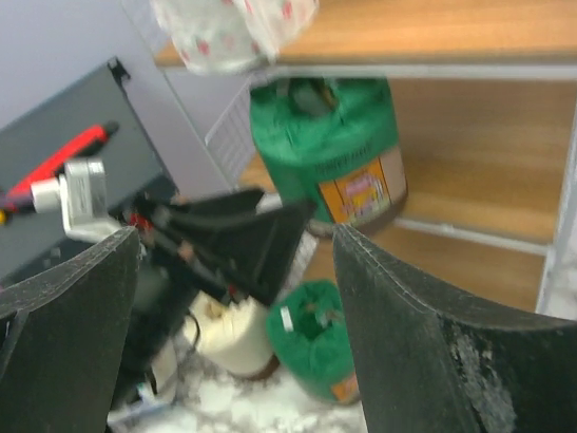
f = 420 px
Looking at the image, how far left or right of the fingertips is the top shelf board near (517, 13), in centimeters? Count right as positive.
Answer: 14.6
Please estimate how far the top shelf board lies ahead of the gripper tips along its pointing axis. [centimeters]
Answer: 12.3
